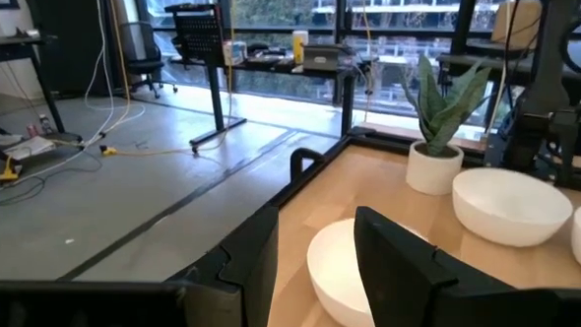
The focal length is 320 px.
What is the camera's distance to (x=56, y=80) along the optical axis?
3776mm

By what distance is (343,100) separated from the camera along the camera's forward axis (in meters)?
2.334

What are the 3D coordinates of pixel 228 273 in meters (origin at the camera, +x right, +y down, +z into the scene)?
(-0.012, 0.021, 0.062)

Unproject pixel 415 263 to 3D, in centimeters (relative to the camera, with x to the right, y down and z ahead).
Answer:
(2.6, 2.1, 6.6)

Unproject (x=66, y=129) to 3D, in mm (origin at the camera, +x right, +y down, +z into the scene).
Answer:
(-2415, -366, 3396)

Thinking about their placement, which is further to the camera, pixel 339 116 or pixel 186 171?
pixel 339 116

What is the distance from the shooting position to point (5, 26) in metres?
3.061

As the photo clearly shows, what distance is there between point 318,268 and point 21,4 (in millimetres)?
4389

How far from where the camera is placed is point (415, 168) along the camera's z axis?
0.617 meters

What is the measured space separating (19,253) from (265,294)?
2.302 metres

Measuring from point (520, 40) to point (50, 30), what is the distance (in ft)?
14.545

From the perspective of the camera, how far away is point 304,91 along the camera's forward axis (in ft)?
12.878

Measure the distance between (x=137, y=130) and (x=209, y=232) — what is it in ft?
6.722

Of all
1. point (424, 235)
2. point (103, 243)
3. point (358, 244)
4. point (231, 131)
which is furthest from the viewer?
point (231, 131)

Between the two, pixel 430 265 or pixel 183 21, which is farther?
pixel 183 21

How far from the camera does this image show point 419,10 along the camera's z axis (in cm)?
304.8

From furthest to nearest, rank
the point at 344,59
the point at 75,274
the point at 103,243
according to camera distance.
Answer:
the point at 344,59
the point at 103,243
the point at 75,274

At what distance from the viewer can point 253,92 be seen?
4.221 m

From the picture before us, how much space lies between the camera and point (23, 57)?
8.597ft

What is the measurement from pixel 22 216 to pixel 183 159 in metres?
1.165

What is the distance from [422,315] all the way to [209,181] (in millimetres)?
2473

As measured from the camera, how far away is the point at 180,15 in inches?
97.21

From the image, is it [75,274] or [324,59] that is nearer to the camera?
[75,274]
